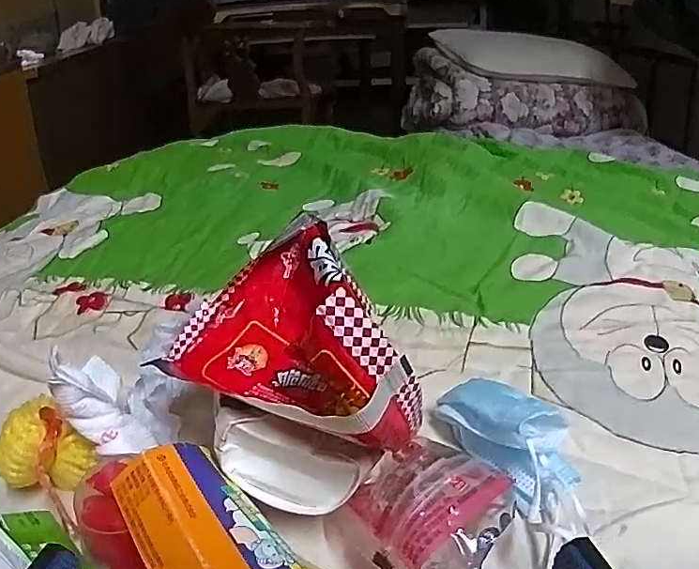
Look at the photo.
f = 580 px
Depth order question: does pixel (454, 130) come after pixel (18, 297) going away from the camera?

yes

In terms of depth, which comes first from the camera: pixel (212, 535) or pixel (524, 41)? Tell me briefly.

Of pixel (524, 41) and pixel (212, 535), the one nearer the lens is pixel (212, 535).

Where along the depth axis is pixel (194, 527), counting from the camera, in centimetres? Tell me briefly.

Pixel (194, 527) is at a depth of 17.6 cm.

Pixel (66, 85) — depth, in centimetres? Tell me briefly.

The z-distance from the camera to pixel (66, 85) is 99.6 cm.

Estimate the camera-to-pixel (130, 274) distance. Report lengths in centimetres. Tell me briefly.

Measured from the camera, pixel (130, 274) is 43.7 cm away.

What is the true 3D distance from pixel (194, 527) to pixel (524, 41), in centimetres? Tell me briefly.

Measured in 3D, the distance from pixel (194, 527) to pixel (524, 41) is 208.9 cm.

